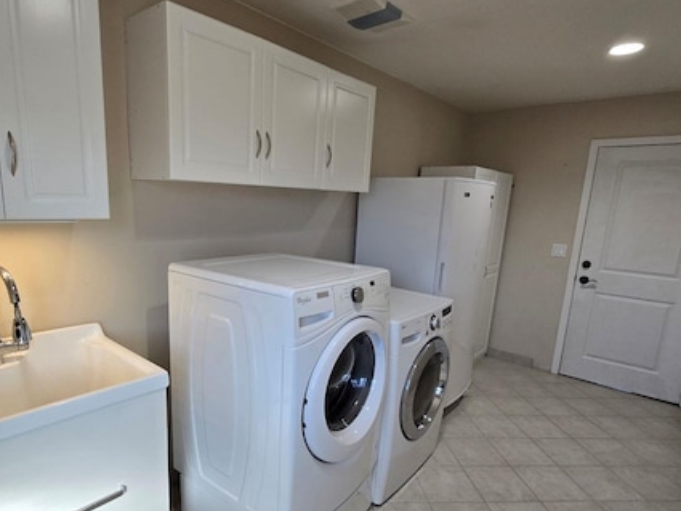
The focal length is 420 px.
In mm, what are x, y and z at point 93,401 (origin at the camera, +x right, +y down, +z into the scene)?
(-717, 424, 1140)

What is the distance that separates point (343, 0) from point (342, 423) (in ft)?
6.18

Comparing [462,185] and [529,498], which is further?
[462,185]

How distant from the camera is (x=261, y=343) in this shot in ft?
4.73

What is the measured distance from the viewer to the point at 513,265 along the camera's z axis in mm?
4154

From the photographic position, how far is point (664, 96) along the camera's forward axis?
3.47m

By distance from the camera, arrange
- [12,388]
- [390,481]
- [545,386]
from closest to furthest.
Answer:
[12,388] < [390,481] < [545,386]

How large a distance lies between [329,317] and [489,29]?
180 cm

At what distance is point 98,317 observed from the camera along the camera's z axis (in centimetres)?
169

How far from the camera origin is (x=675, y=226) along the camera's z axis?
3441 millimetres

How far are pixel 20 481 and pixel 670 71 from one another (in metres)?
3.89

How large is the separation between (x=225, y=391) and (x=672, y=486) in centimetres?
254

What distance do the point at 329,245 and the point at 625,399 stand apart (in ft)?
9.02

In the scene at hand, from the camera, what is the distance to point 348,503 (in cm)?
177

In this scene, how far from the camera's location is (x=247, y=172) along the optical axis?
1.86 m

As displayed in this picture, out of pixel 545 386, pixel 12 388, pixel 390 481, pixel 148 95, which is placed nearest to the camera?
pixel 12 388

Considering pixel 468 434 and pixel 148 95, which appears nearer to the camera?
pixel 148 95

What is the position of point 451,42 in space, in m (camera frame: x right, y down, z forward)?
(0.60, -1.16, 2.55)

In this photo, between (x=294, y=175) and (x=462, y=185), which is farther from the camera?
(x=462, y=185)

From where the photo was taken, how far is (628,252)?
3611mm

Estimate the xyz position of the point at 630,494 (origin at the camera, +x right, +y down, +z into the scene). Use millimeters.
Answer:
(1547, 1294, 2273)

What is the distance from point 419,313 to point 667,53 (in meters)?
2.08

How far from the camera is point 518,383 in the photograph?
367 centimetres
